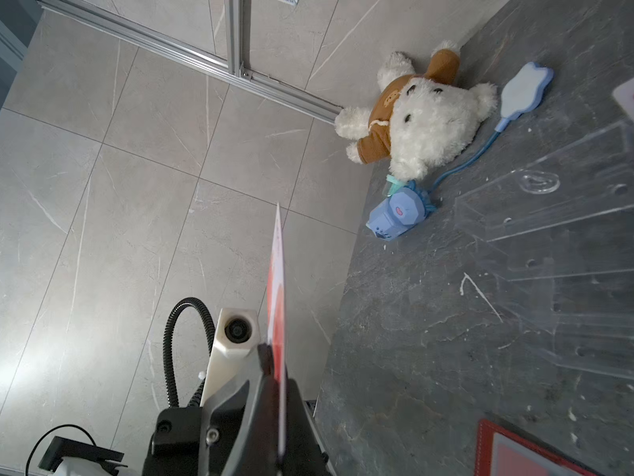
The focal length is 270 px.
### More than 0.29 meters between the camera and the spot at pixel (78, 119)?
yes

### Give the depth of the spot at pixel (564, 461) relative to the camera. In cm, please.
Maybe 20.9 centimeters.

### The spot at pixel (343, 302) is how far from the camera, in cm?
The depth is 64.4 centimeters.

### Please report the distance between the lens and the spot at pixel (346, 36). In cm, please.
55.5 centimeters.

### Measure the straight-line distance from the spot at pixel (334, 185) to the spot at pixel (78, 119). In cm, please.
68.5 centimeters

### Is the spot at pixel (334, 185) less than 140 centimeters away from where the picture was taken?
yes

